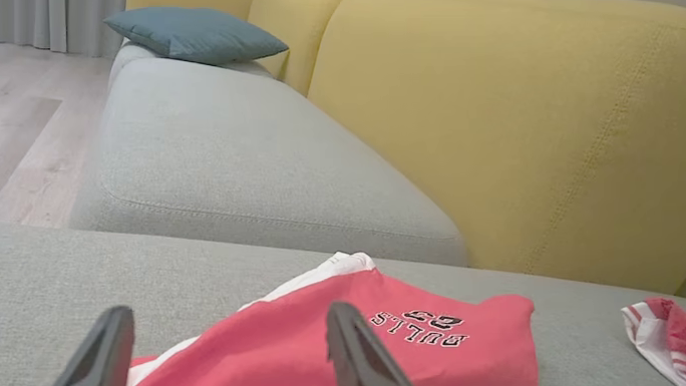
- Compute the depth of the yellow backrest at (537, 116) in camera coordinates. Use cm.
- 76.9cm
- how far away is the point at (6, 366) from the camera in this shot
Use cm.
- 22.0cm
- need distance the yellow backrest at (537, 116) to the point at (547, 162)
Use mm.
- 70mm
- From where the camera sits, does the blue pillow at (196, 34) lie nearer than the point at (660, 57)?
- no
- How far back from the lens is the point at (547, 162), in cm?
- 74.1cm
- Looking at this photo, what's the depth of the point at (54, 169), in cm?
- 137.0cm
